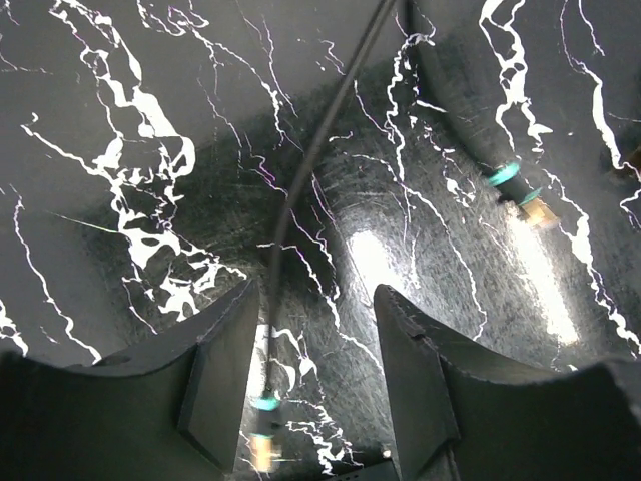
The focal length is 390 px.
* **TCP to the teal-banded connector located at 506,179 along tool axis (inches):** 3.5
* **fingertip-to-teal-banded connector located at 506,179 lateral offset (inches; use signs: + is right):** +4.1
